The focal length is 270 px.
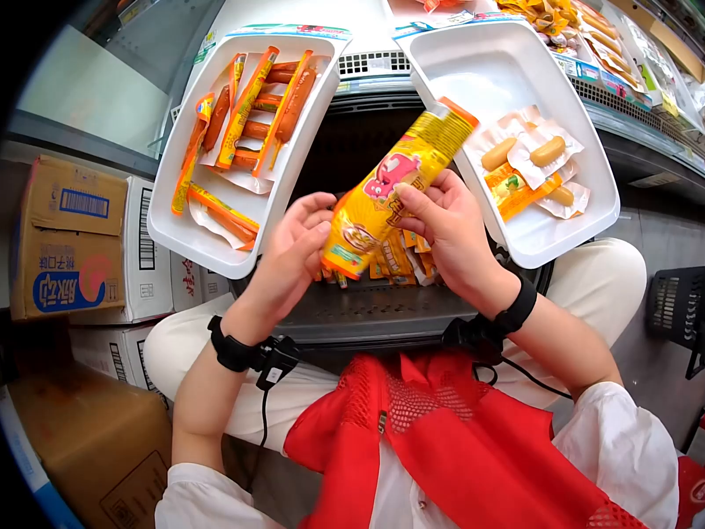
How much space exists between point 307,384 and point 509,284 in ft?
1.066

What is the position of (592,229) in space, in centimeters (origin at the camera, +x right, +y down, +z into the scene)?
(29.9, -5.3, 24.2)

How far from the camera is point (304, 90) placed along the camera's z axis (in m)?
0.301

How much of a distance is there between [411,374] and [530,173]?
31.9cm

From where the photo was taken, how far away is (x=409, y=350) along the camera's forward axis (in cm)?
40.9

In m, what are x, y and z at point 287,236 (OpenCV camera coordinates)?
(-0.062, -0.027, 0.251)

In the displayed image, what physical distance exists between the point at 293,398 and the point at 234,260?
0.217 metres

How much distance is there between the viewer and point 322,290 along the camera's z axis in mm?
668

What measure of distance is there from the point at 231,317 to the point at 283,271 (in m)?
0.078

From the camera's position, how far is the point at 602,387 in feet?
0.549

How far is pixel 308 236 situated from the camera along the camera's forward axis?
22.7 cm

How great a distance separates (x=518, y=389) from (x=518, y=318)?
6.60 inches

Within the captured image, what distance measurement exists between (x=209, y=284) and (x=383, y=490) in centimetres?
59.4

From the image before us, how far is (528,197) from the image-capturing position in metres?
0.295

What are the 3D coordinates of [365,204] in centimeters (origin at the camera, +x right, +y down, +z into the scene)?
(1.1, -5.3, 23.6)

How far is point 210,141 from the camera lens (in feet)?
1.112

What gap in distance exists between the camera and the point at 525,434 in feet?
0.577

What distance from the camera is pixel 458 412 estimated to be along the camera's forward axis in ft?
0.903
